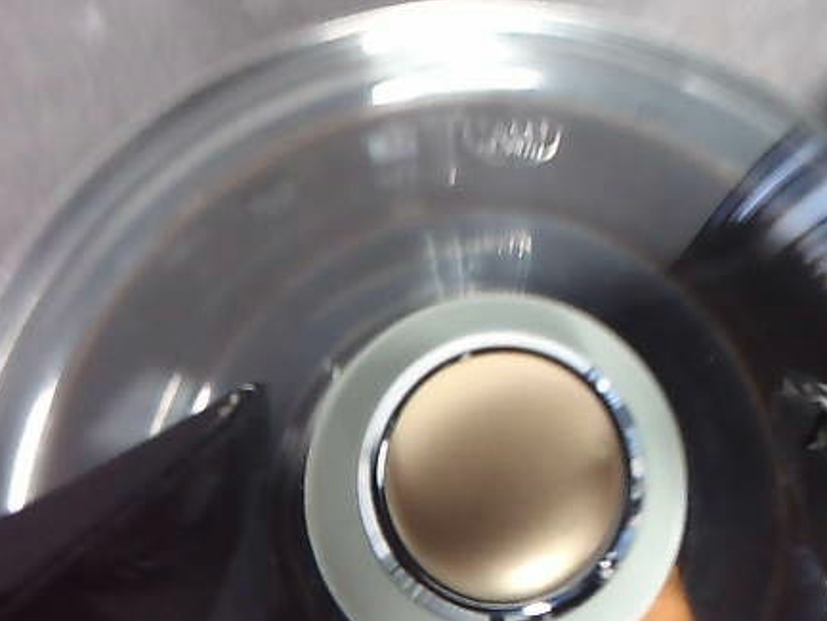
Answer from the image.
Do you know how wide the knob is? Answer in centimetres.
3.9 cm.
